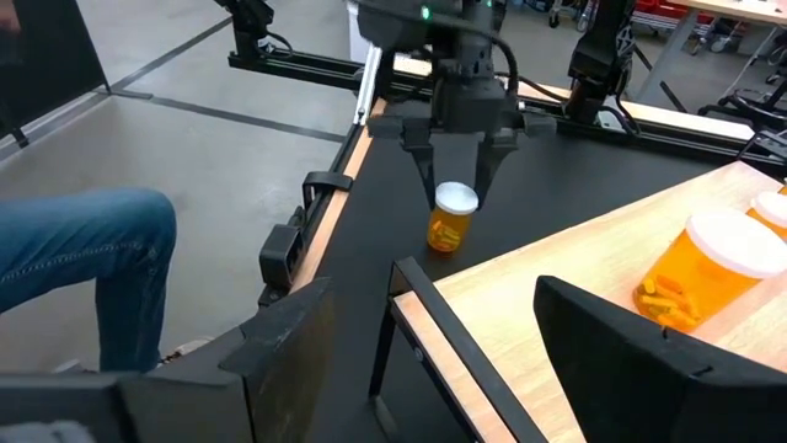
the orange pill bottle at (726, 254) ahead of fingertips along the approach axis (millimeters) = 80
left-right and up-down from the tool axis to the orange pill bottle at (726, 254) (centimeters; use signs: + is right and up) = [15.2, -2.6]
